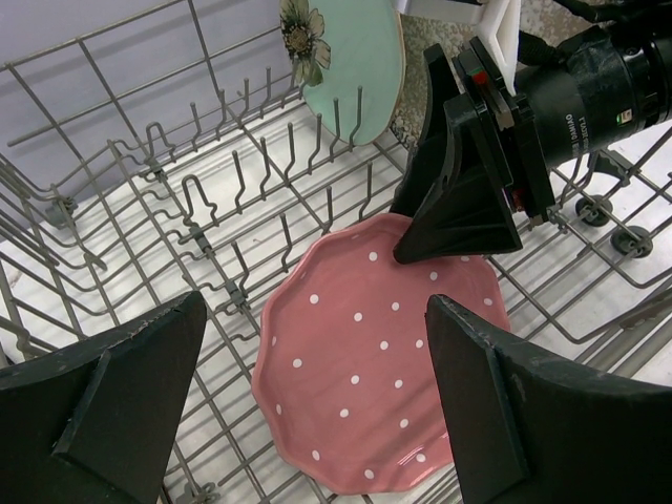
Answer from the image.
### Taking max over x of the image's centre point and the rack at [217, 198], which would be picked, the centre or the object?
the centre

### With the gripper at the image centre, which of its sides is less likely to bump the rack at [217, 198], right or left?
right

